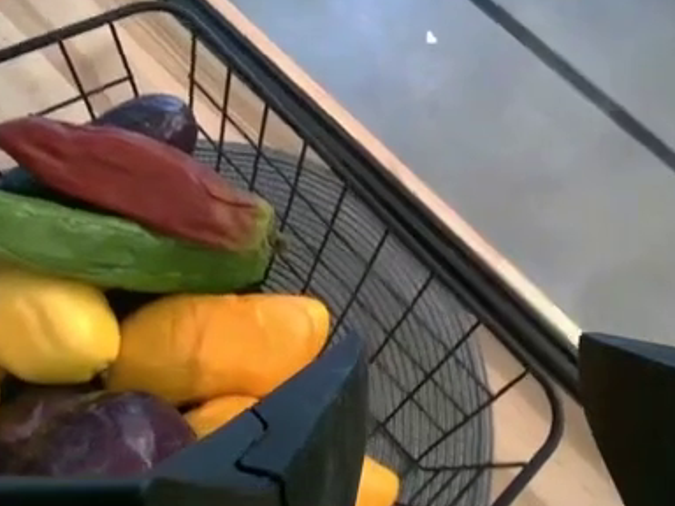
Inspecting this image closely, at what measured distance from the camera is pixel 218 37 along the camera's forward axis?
46.1cm

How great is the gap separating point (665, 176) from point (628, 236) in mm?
306

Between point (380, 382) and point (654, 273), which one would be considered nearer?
point (380, 382)

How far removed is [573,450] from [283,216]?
0.798 ft

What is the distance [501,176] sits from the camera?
5.256 feet

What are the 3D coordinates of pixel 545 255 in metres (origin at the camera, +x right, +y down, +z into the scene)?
(0.564, 0.007, 1.482)

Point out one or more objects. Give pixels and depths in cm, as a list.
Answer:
- green cucumber (81,241): 27.2 cm

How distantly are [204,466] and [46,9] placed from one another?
1.611ft

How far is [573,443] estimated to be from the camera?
345 millimetres

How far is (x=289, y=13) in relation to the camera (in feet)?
6.004

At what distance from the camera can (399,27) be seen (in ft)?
6.100

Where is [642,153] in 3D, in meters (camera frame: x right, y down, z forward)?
(0.974, -0.320, 1.704)

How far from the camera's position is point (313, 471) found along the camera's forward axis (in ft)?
0.221

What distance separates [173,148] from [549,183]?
58.75 inches

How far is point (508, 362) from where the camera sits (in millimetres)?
366

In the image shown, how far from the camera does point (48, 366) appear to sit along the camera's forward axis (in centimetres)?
27.4

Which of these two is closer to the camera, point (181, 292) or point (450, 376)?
point (181, 292)
